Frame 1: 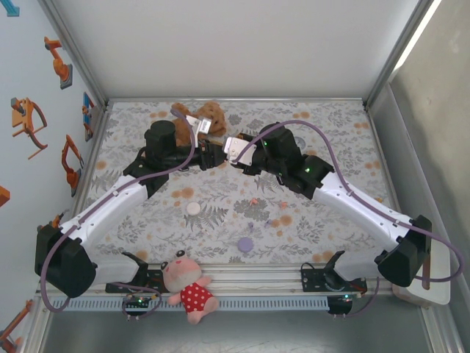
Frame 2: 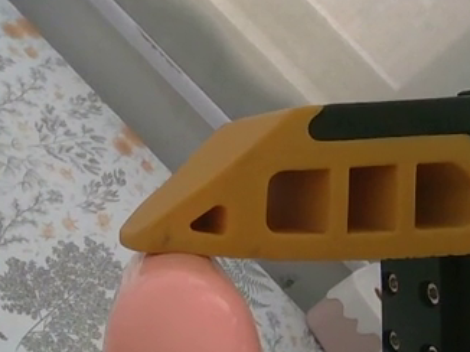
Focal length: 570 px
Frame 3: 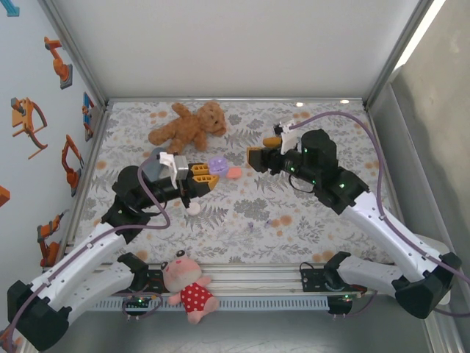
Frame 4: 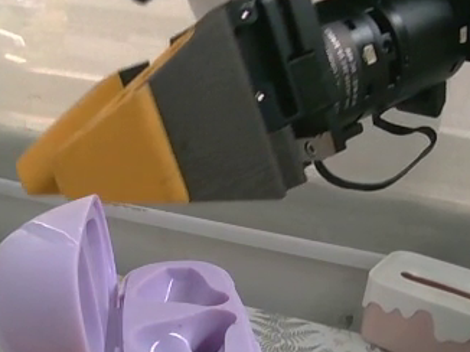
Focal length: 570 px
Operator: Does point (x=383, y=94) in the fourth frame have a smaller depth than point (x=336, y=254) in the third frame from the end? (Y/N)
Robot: N.
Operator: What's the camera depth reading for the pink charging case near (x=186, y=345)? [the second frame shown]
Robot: About 2.6 inches.
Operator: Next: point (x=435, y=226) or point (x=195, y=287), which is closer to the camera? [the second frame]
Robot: Point (x=195, y=287).
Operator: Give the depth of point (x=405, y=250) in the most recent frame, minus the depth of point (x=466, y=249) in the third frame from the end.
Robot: 29.1 inches.
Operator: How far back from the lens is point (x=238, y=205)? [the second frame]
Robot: About 3.6 inches.
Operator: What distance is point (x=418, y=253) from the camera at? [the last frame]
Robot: About 32.7 inches.
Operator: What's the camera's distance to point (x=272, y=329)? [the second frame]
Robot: About 26.0 inches.
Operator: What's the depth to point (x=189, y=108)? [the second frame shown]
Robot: About 32.4 inches.
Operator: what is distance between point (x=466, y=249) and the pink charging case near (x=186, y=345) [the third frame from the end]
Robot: About 2.0 inches.
